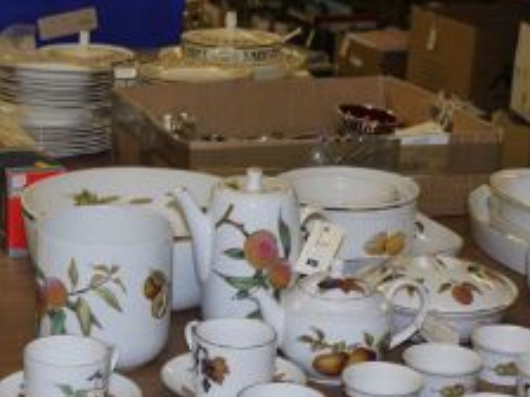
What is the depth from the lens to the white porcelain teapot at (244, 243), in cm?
136.3
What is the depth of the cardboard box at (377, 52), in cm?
472.3
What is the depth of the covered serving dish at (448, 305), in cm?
145.7
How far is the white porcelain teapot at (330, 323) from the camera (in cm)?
132.9
